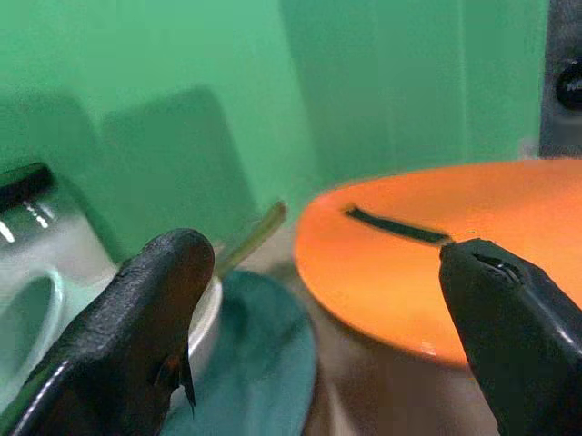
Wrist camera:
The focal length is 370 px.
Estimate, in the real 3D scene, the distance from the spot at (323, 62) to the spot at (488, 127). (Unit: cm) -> About 20.6 cm
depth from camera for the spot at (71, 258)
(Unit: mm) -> About 354 mm
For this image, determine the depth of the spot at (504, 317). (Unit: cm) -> About 7.2 cm
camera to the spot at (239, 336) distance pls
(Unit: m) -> About 0.278 m
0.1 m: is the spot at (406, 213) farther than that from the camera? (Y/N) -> Y
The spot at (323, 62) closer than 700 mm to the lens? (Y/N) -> Y
